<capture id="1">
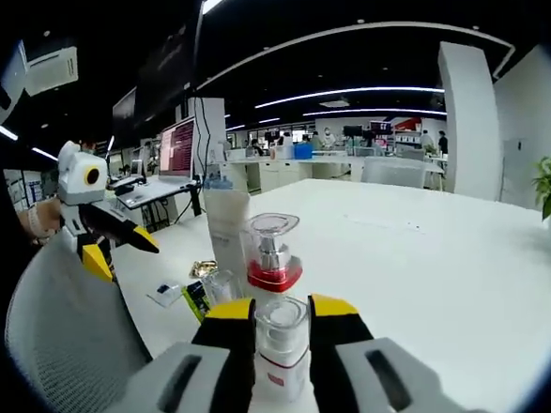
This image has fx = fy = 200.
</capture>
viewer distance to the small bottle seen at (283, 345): 10.1 cm
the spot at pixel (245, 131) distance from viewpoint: 528.3 cm
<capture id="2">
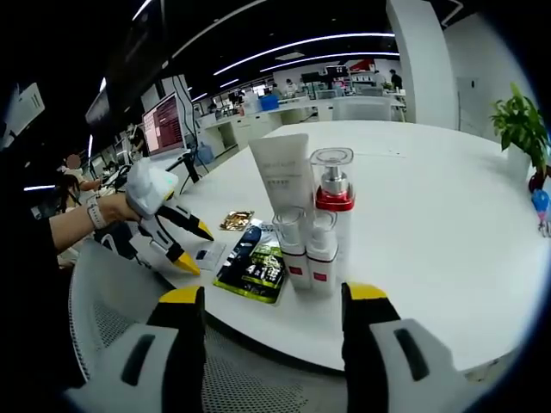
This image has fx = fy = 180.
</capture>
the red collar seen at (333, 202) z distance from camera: 15.5 cm
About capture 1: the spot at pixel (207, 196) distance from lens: 17.3 cm
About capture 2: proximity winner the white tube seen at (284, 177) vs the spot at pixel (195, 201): The white tube seen at (284, 177)
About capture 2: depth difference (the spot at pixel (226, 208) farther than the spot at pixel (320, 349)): 29.8 cm
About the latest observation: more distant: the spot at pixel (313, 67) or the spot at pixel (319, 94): The spot at pixel (313, 67)
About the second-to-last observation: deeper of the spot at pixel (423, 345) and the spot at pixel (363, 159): The spot at pixel (363, 159)
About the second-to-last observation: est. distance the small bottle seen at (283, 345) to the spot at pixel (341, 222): 47.3 cm
